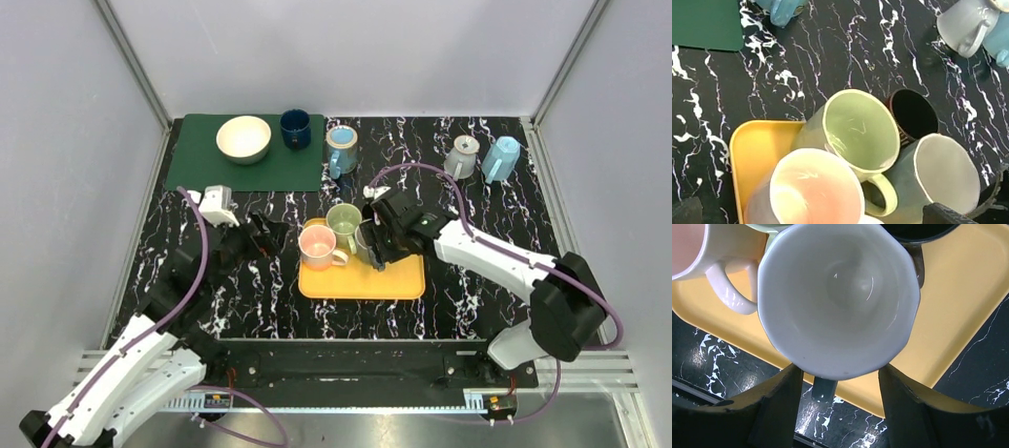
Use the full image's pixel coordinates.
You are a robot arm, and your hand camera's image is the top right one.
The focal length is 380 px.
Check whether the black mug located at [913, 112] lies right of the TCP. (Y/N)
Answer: Y
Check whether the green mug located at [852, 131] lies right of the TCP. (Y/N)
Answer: Y
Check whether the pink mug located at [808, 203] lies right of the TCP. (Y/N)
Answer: N
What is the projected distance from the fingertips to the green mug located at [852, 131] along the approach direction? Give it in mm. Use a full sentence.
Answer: The along-axis distance from the fingertips to the green mug located at [852, 131] works out to 213 mm.
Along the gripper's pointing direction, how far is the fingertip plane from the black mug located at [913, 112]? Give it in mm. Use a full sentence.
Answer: Looking down the gripper's axis, the fingertips are behind the black mug located at [913, 112] by 242 mm.
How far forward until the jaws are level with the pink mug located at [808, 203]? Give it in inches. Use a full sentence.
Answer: Measured along the approach axis, the fingertips are short of the pink mug located at [808, 203] by 5.5 in.
